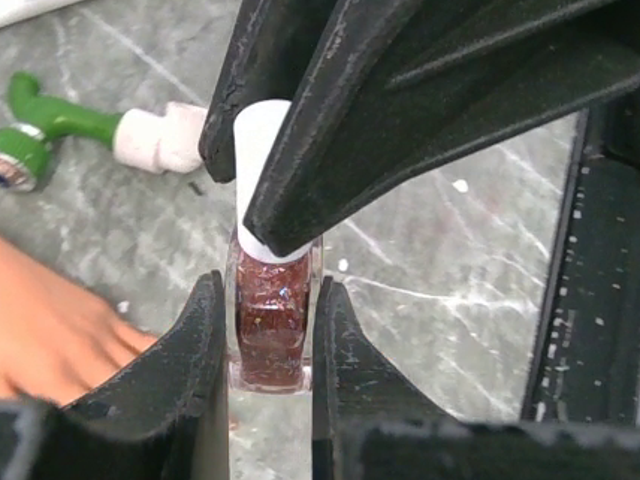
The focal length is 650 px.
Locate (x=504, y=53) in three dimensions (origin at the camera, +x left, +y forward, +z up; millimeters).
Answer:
(-33, 113, 33)

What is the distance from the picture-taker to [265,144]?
0.115 metres

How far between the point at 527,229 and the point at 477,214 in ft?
0.119

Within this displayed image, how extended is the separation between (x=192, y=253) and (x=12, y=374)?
0.129 metres

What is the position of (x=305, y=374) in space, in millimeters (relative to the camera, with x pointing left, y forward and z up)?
(3, 143, -29)

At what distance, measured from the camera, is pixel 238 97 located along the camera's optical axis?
0.119 meters

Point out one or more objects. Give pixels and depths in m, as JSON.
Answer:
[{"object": "nail polish bottle", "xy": [272, 320], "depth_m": 0.133}]

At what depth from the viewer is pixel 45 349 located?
0.345 meters

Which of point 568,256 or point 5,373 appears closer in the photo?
point 5,373

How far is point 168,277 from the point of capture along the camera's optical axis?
41.4 cm

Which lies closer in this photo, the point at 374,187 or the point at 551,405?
the point at 374,187

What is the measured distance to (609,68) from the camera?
0.388ft

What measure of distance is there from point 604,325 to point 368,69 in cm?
39.1

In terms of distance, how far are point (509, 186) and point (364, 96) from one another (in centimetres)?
39.0

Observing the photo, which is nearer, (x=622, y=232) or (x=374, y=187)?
(x=374, y=187)

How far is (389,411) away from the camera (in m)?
0.077

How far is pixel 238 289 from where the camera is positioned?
13.2 cm

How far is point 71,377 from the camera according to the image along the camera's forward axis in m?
0.347
